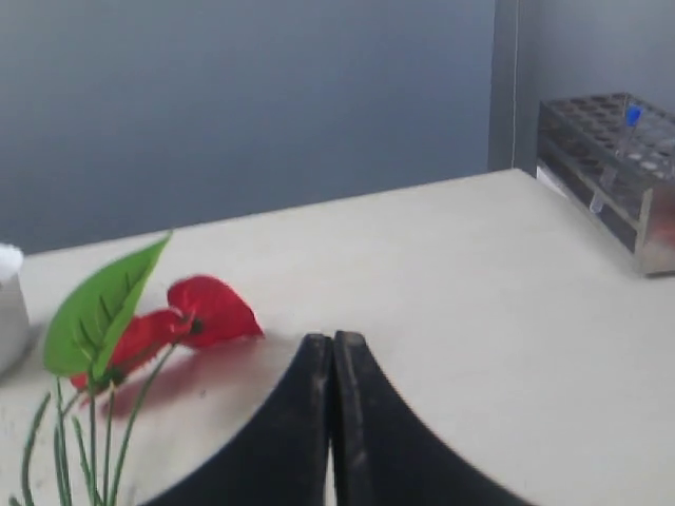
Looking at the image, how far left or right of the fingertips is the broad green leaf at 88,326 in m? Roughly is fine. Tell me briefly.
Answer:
0.15 m left.
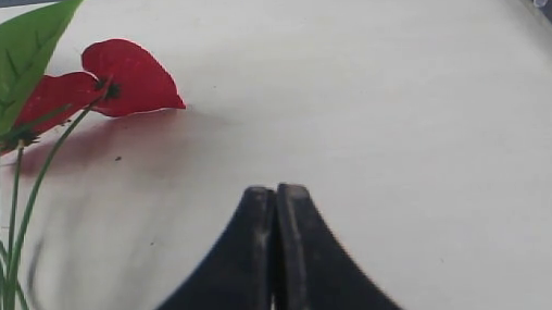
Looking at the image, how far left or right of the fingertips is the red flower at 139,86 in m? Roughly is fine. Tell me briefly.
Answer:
0.10 m left.
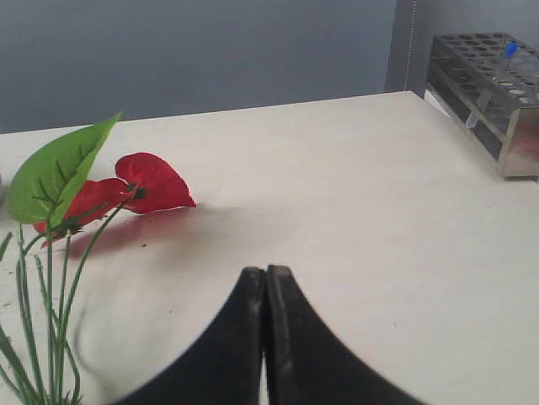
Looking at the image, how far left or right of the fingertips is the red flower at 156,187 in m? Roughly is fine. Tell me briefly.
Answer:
0.11 m left.
